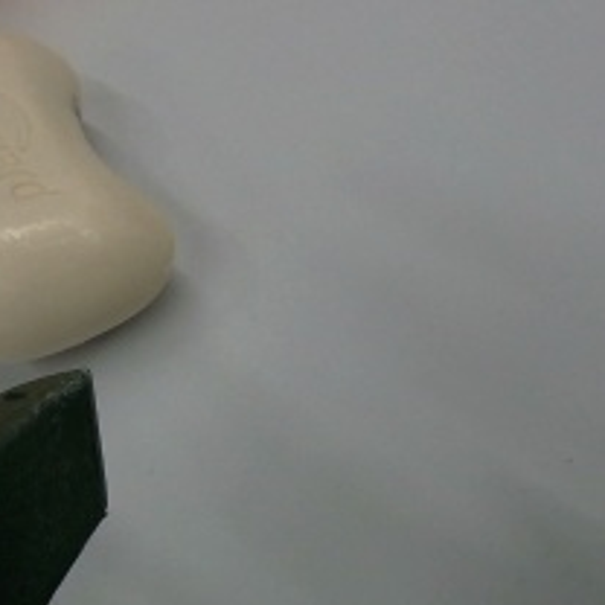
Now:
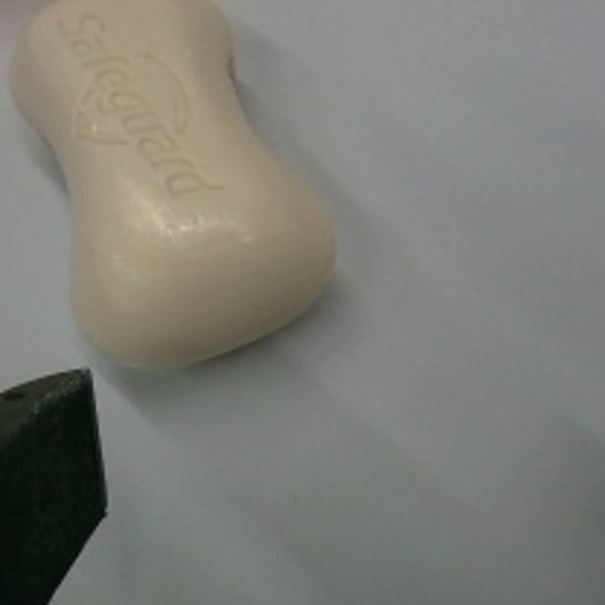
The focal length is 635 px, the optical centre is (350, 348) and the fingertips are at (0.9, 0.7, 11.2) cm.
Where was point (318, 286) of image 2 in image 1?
[160, 277]
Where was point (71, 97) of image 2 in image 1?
out of view
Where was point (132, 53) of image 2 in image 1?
out of view
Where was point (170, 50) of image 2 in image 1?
[14, 86]
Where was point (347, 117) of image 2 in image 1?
[188, 149]
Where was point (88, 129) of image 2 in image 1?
out of view
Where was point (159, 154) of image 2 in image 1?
[4, 168]
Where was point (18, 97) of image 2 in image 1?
out of view
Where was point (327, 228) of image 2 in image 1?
[163, 228]
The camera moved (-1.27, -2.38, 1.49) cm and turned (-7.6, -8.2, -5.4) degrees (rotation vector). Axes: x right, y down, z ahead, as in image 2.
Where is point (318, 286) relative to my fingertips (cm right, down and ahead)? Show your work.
Match in image 1: (160, 277)
Lens distortion: small
Corrected for the turn = (160, 277) rotated by (7.6, 8.2, 5.4) degrees = (263, 180)
Disparity in y = 180 - 286 = -106 px
Pixels from centre = 180 - 348 = -168 px
Depth = (focal length * move down - pixels from centre * move ahead) / disparity = (635 * (-2.38) - (-168) * 1.49) / (-106) = (-1511.3 - (-250.32)) / (-106) = -1260.98 / (-106) = 11.9 cm
Right of the camera = (x - centre x) * depth / focal length = (318 - 350) * 11.9 / 635 = -0.6 cm
Down from the camera = (y - centre y) * depth / focal length = (286 - 348) * 11.9 / 635 = -1.2 cm
Offset = (right, down, depth) - fingertips = (-0.6, -1.2, 11.9) - (0.9, 0.7, 11.2) = (-1.5, -1.9, 0.7) cm
Would the fingertips close on that exact spot? maybe
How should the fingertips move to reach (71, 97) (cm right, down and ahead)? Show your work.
Match in image 1: out of view, so can't triangulate
Estimated depth ~ 12.2 cm
Right of the camera = (x - centre x) * depth / focal length = (71 - 350) * 12.2 / 635 = -5.4 cm
Down from the camera = (y - centre y) * depth / focal length = (97 - 348) * 12.2 / 635 = -4.8 cm
Offset = (right, down, depth) - fingertips = (-5.4, -4.8, 12.2) - (0.9, 0.7, 11.2) = (-6.3, -5.5, 1.0) cm
Would the fingertips close on that exact spot? no
